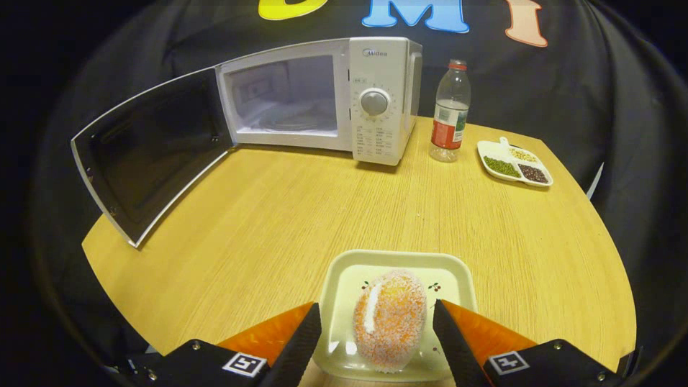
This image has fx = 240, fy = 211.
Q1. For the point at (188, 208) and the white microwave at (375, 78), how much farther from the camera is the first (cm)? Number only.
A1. 7.8

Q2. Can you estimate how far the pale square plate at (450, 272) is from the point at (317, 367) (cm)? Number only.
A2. 18.4

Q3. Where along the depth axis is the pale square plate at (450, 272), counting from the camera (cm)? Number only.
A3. 22.4

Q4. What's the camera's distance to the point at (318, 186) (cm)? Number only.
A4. 37.2

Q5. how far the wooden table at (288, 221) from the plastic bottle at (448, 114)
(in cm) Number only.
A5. 32.3

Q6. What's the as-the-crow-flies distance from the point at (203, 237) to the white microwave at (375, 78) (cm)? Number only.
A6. 35.8

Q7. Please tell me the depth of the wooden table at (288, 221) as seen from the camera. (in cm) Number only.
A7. 31.3

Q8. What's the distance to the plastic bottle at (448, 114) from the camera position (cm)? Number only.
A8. 34.3

